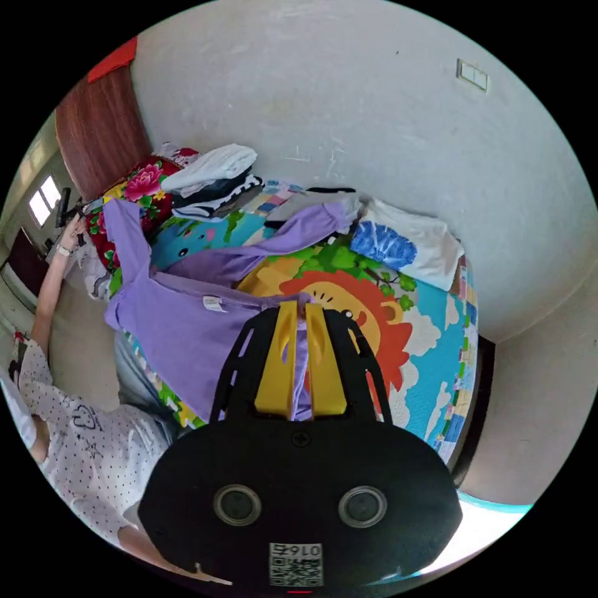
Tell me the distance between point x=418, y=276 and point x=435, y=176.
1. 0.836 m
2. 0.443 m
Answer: 2
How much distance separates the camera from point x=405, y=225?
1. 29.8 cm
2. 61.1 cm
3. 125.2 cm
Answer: 2
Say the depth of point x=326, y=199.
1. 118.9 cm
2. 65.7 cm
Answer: 2
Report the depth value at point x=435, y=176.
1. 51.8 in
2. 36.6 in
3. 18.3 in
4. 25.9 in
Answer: 3
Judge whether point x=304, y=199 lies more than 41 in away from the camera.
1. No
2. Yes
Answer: 1
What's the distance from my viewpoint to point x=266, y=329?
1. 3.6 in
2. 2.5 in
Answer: 1
